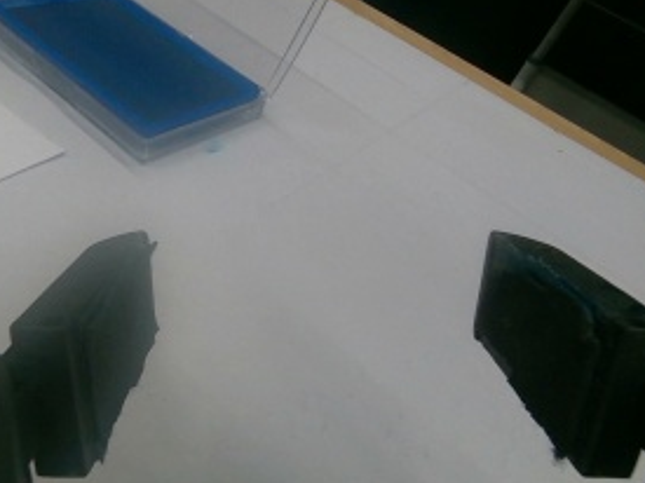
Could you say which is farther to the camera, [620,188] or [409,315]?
[620,188]

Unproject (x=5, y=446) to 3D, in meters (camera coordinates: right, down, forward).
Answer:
(-0.033, 0.022, 0.050)

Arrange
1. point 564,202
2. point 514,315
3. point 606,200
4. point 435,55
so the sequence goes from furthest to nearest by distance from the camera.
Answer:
1. point 435,55
2. point 606,200
3. point 564,202
4. point 514,315

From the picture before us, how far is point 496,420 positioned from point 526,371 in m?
0.124

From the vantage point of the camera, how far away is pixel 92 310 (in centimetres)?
7.0

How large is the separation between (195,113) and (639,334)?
219 mm

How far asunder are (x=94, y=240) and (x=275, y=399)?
92 mm

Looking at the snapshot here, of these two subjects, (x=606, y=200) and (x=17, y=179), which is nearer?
(x=17, y=179)

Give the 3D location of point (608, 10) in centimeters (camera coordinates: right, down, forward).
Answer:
(77.2, -62.7, 146.3)

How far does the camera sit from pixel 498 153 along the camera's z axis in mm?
360

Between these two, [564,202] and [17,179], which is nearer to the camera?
[17,179]

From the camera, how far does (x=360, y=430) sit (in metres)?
0.173

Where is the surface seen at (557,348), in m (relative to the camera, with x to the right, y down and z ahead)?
(0.035, 0.016, 0.079)

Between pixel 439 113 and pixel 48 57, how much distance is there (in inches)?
10.08

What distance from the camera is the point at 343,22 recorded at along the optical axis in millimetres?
445

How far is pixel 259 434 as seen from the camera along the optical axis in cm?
15.9

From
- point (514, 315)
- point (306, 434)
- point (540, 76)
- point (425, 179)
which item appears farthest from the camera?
point (540, 76)

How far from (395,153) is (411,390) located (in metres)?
0.163

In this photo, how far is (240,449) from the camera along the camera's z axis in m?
0.154

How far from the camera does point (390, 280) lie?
232 mm

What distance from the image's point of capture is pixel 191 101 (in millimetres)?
253

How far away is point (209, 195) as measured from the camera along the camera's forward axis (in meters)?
0.230
